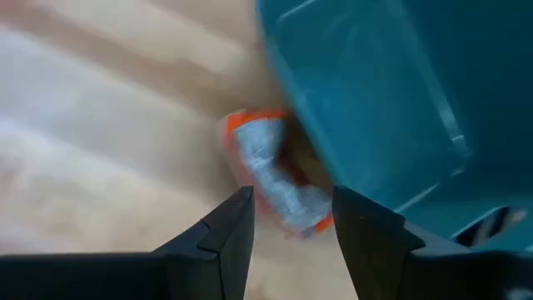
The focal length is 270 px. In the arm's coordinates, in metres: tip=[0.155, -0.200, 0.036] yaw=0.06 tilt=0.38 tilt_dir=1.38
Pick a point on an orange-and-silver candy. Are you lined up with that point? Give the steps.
Orange-and-silver candy: pixel (271, 170)
Spot straight below the gripper: (288, 188)
Offset right in the picture ≈ -0.009 m
Offset up in the picture ≈ 0.009 m
Picture right, in the arm's axes = (cos(yaw), sin(yaw)) = (cos(0.06), sin(0.06)) = (0.998, 0.060)
Picture up, in the arm's axes = (-sin(yaw), cos(yaw)) = (-0.060, 0.998)
Move = offset right × picture right + offset up × picture up = -0.009 × (0.998, 0.060) + 0.009 × (-0.060, 0.998) = (-0.010, 0.008) m
New position = tip + move = (0.155, -0.200) + (-0.010, 0.008) = (0.145, -0.192) m
Distance to move = √((-0.010)² + 0.008²) = 0.013 m
Lined up (within 0.02 m)? 0.013 < 0.02, so yes
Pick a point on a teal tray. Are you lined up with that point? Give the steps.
Teal tray: pixel (375, 100)
Spot straight below the gripper: (288, 188)
Offset right in the picture ≈ 0.057 m
Offset up in the picture ≈ 0.049 m
Picture right, in the arm's axes = (cos(yaw), sin(yaw)) = (cos(0.06), sin(0.06)) = (0.998, 0.060)
Picture up, in the arm's axes = (-sin(yaw), cos(yaw)) = (-0.060, 0.998)
Move = offset right × picture right + offset up × picture up = 0.057 × (0.998, 0.060) + 0.049 × (-0.060, 0.998) = (0.054, 0.052) m
New position = tip + move = (0.155, -0.200) + (0.054, 0.052) = (0.209, -0.148) m
Distance to move = √(0.054² + 0.052²) = 0.075 m
Lined up (within 0.02 m)? 0.075 ≥ 0.02, so no
